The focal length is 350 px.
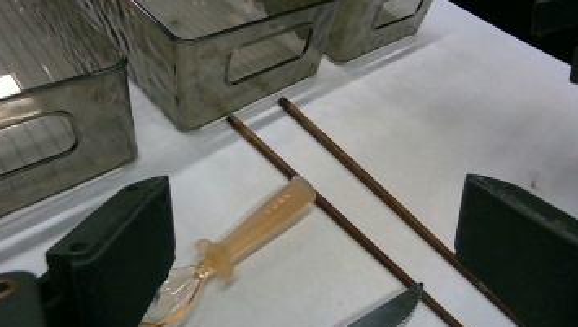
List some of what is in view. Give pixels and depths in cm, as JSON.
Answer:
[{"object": "spoon", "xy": [258, 230], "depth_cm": 21.2}]

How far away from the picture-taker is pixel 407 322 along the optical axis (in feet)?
0.651

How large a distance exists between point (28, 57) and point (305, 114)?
220 millimetres

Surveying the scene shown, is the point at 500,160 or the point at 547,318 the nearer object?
the point at 547,318

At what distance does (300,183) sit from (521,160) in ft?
0.714

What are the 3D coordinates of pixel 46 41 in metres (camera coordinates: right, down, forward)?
(-0.198, -0.100, 0.287)

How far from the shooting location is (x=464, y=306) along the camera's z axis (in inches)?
8.32

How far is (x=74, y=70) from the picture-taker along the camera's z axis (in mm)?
271

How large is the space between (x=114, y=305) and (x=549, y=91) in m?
0.486

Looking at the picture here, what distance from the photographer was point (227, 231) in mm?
214

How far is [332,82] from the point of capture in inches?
13.14

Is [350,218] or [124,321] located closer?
[124,321]

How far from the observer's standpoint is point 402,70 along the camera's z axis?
37.0 centimetres

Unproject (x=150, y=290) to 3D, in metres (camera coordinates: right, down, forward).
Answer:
(-0.032, 0.030, 0.082)

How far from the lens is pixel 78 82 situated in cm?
16.7

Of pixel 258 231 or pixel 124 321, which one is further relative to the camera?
pixel 258 231

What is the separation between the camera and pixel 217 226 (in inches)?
8.44

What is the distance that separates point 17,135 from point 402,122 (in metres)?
0.289
